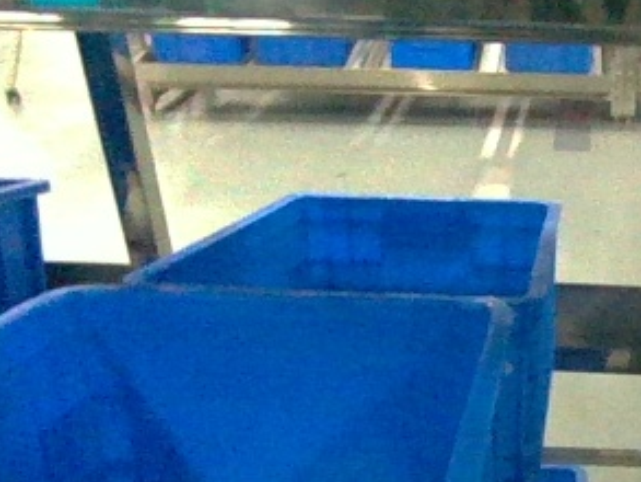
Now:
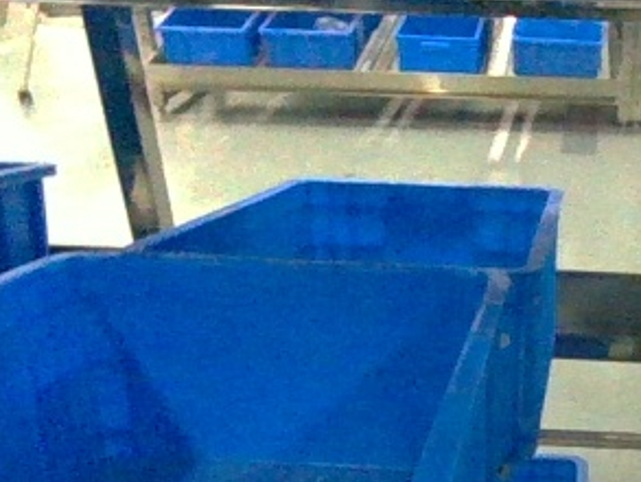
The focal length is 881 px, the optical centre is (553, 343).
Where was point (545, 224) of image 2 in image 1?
[545, 243]
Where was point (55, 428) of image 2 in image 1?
[59, 464]
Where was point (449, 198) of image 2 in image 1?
[447, 212]
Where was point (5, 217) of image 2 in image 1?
[0, 235]
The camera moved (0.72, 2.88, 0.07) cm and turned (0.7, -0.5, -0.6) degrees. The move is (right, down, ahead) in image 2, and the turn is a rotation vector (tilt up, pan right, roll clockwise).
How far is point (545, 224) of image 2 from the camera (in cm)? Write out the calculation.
In image 1: (545, 243)
Lens distortion: small
Without the rotation = (545, 243) rotated by (-0.7, 0.5, 0.6) degrees = (554, 254)
Shift in y = 254 - 224 = 30 px
Pixels from centre = 254 - 343 = -89 px
Depth = (focal length × move down - pixels from centre × move ahead) / shift = (881 × 2.88 - (-89) × 0.07) / 30 = (2537.28 - (-6.23)) / 30 = 2543.51 / 30 = 84.8 cm
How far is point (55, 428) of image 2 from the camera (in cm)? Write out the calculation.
In image 1: (59, 464)
Lens distortion: small
Without the rotation = (59, 464) rotated by (-0.7, 0.5, 0.6) degrees = (67, 469)
Shift in y = 469 - 428 = 41 px
Pixels from centre = 469 - 343 = 126 px
Depth = (focal length × move down - pixels from centre × move ahead) / shift = (881 × 2.88 - 126 × 0.07) / 41 = (2537.28 - 8.82) / 41 = 2528.46 / 41 = 61.7 cm
